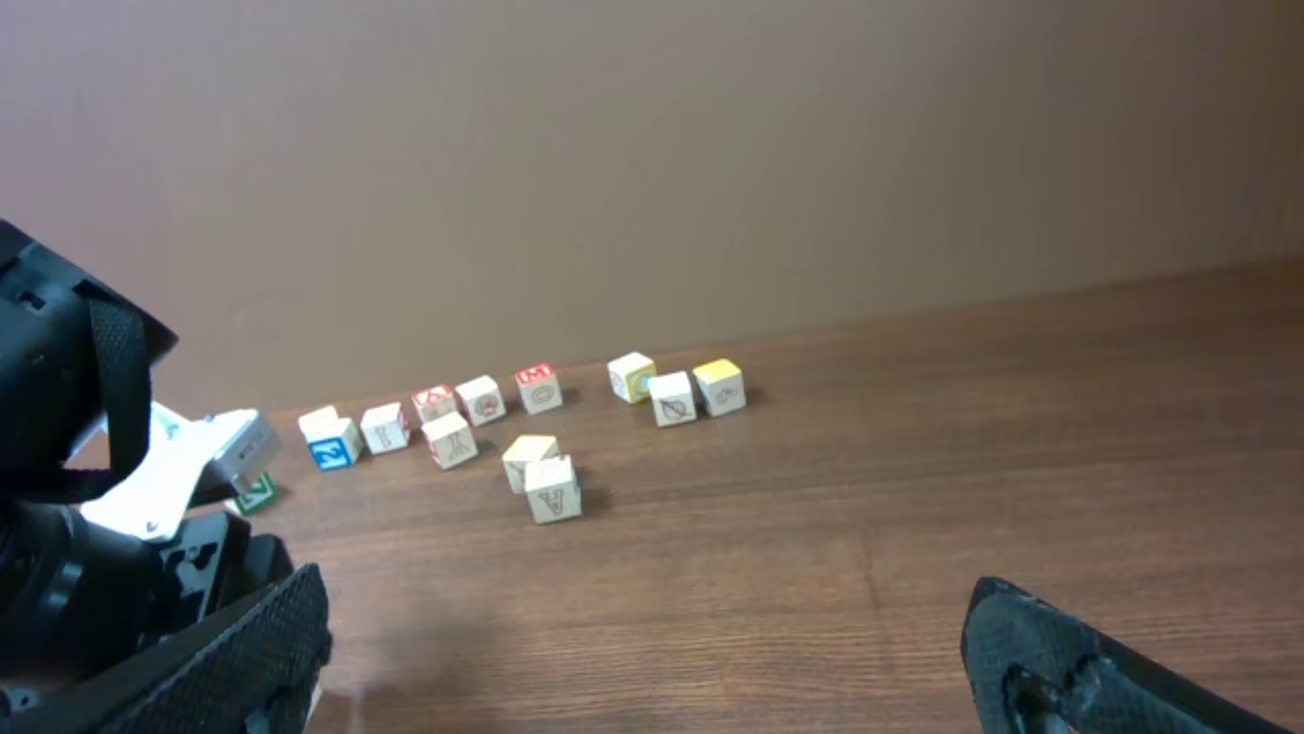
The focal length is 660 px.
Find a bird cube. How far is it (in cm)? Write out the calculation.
Position in the image: (551, 476)
Edge pixels: (544, 459), (559, 518)
Size in the image = √((559 − 544)² + (518 − 459)²) = 61 px
Physical size ≈ 3.9 cm
Depth = focal length × physical size / size in the image = 660 × 3.9 / 61 = 42.2 cm
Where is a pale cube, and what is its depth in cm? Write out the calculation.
Position in the image: (451, 439)
Edge pixels: (440, 417), (459, 462)
Size in the image = √((459 − 440)² + (462 − 417)²) = 49 px
Physical size ≈ 3.8 cm
Depth = focal length × physical size / size in the image = 660 × 3.8 / 49 = 51.2 cm
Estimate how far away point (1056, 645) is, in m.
0.074
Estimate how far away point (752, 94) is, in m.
0.538
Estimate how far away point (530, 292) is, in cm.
62.4
